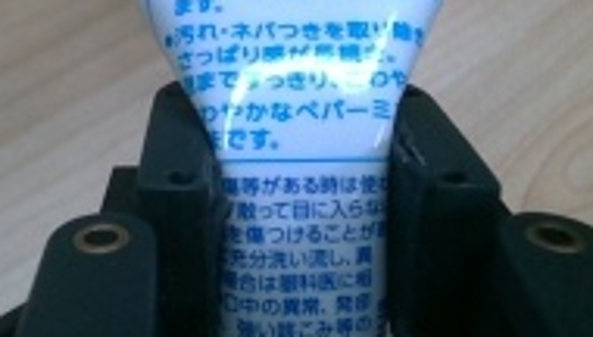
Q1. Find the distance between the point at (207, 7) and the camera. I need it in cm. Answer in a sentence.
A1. The point at (207, 7) appears at a camera distance of 8.7 cm.

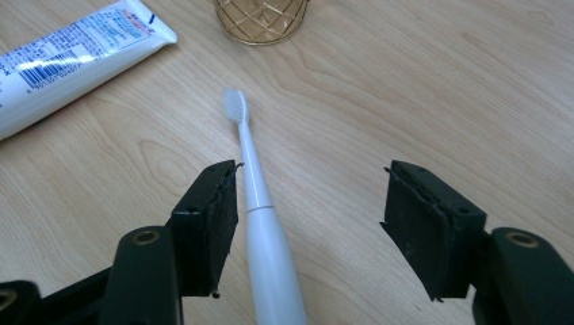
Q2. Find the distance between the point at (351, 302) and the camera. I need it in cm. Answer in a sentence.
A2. The point at (351, 302) appears at a camera distance of 16.2 cm.

